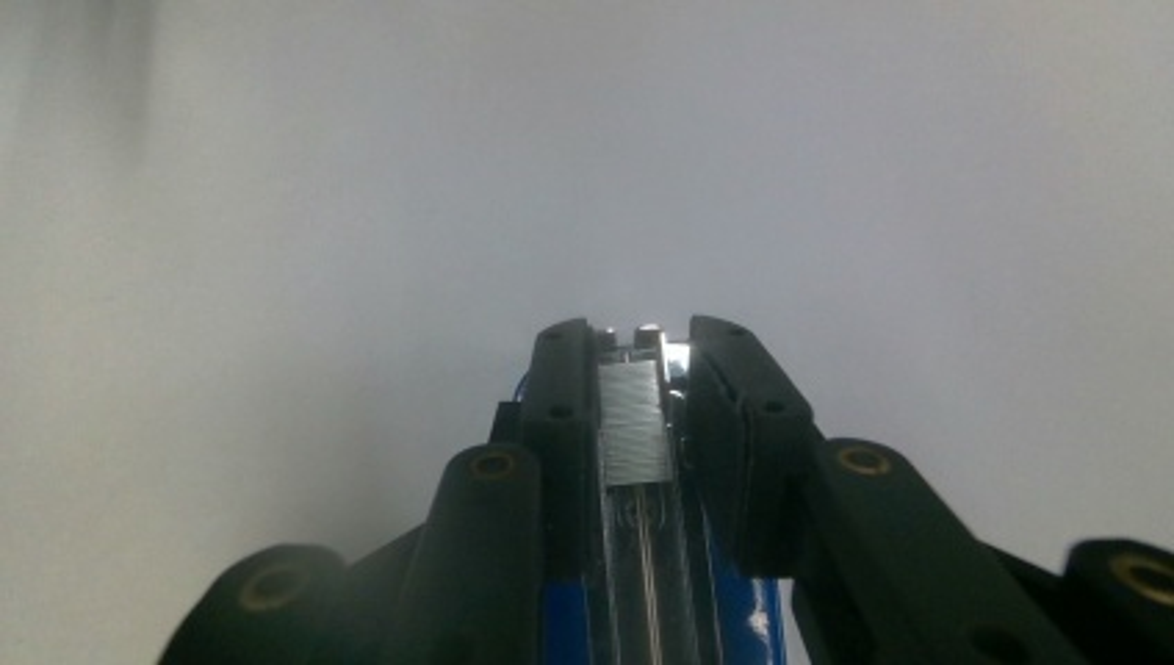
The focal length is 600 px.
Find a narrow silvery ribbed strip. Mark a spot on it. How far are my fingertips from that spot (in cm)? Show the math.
Where the fingertips would meet: at (633, 367), depth ≈ 11.2 cm
Narrow silvery ribbed strip: at (632, 441), depth ≈ 9.7 cm
Forward = object depth - fingertip depth = 9.7 - 11.2 = -1.5 cm
Right of the fingertips ≈ -0.1 cm
Down from the fingertips ≈ 1.1 cm
Straight-line distance = √(forward² + right² + down²) = √((-1.5)² + (-0.1)² + 1.1²) = 1.9 cm
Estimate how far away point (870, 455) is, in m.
0.07
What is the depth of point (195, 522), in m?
0.15
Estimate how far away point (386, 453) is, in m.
0.15
